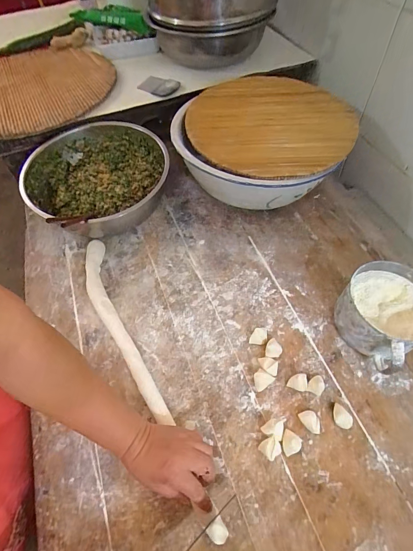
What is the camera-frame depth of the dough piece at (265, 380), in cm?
50.1
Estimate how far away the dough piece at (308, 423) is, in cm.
46.4
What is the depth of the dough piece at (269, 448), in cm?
44.6
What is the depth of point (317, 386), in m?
0.48
